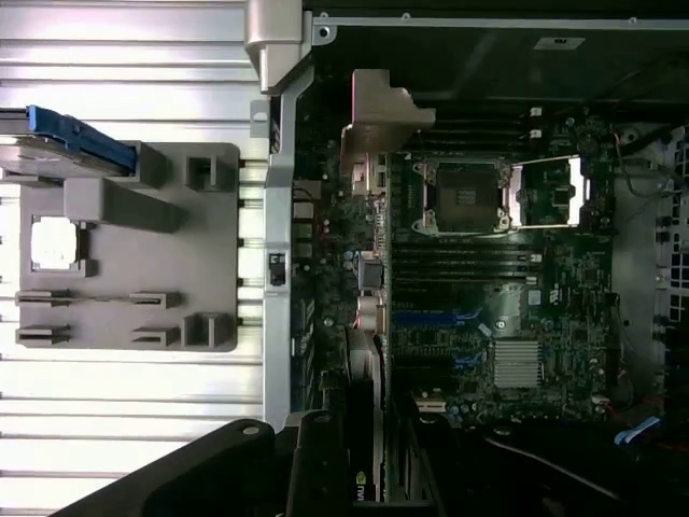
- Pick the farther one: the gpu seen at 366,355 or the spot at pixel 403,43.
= spot at pixel 403,43
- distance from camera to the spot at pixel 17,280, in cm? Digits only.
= 43.7
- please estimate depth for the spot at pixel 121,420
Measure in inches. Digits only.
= 17.0
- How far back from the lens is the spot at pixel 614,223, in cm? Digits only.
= 40.9
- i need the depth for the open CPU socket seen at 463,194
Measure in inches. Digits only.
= 15.8
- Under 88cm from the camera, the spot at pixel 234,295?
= Yes.
